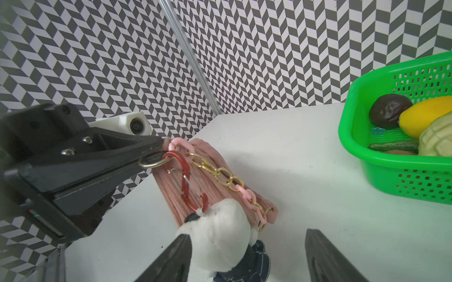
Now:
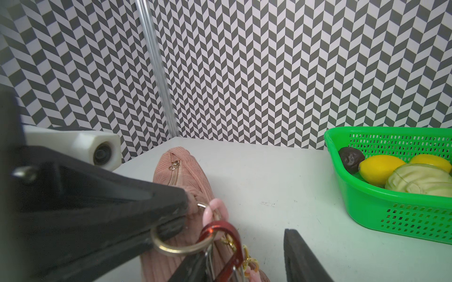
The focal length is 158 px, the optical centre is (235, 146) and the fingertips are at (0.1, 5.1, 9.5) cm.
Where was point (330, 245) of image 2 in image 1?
[339, 214]
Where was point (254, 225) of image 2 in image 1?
[266, 191]
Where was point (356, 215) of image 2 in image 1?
[372, 180]
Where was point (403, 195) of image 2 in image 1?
[414, 159]
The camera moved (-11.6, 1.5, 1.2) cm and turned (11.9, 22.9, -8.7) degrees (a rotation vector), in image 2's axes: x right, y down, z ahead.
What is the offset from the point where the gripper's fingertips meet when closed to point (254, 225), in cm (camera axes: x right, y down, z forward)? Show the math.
Match in image 1: (266, 191)
Lens distortion: small
With the camera's turn undone = (266, 191) rotated by (-11.9, -22.9, 8.7) degrees = (191, 230)
Disparity in x = 191 - 254 = -63 px
Pixels from centre = 191 - 235 = -44 px
Depth = (focal length * move right - pixels from centre * move ahead) / disparity = (158 * (-11.6) - (-44) * 1.2) / (-63) = (-1832.8 - (-52.8)) / (-63) = -1780 / (-63) = 28.3 cm
Right of the camera ≈ 3.4 cm
Down from the camera ≈ 13.2 cm
Offset = (right, down, depth) - fingertips = (3.4, 13.2, 28.3) - (0.1, 5.1, 9.5) = (3.3, 8.1, 18.8) cm
Is that point where the fingertips would close? no
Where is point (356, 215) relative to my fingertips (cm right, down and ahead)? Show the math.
Match in image 1: (372, 180)
Lens distortion: small
With the camera's turn undone = (372, 180) rotated by (-11.9, -22.9, 8.7) degrees = (284, 219)
Disparity in x = 284 - 356 = -72 px
Pixels from centre = 284 - 235 = 49 px
Depth = (focal length * move right - pixels from centre * move ahead) / disparity = (158 * (-11.6) - 49 * 1.2) / (-72) = (-1832.8 - 58.8) / (-72) = -1891.6 / (-72) = 26.3 cm
Right of the camera ≈ 20.1 cm
Down from the camera ≈ 10.7 cm
Offset = (right, down, depth) - fingertips = (20.1, 10.7, 26.3) - (0.1, 5.1, 9.5) = (20.0, 5.6, 16.8) cm
Is that point where the fingertips would close? no
